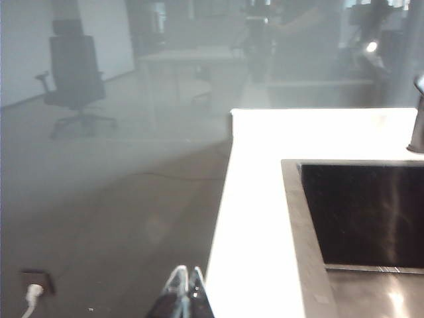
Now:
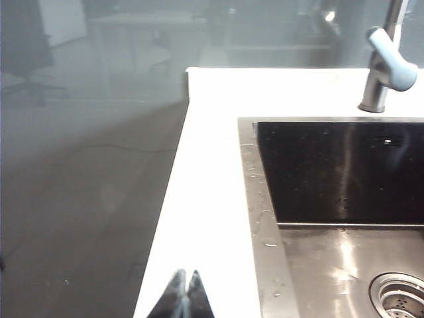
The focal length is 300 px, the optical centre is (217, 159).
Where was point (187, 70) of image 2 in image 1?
[231, 111]
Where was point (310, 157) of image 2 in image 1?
[357, 199]
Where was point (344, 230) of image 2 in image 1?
[395, 277]
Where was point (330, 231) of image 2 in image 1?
[380, 277]
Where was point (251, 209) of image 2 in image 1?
[300, 260]
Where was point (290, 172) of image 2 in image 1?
[336, 214]
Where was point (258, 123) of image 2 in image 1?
[302, 166]
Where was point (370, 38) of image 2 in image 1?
[417, 84]
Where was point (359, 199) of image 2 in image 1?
[411, 244]
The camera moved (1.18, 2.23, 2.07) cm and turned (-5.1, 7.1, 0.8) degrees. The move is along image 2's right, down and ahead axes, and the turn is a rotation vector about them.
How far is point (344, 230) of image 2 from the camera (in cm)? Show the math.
In image 1: (395, 277)
Lens distortion: small
With the camera's turn undone = (395, 277) rotated by (5.1, -7.1, -0.8) degrees = (345, 239)
Parallax in y = 239 - 230 = 9 px, too small to triangulate
Depth by eye ~ 56.9 cm
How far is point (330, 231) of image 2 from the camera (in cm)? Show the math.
In image 1: (380, 277)
Lens distortion: small
With the camera's turn undone = (380, 277) rotated by (5.1, -7.1, -0.8) degrees = (332, 240)
Parallax in y = 240 - 231 = 9 px, too small to triangulate
Depth by eye ~ 56.7 cm
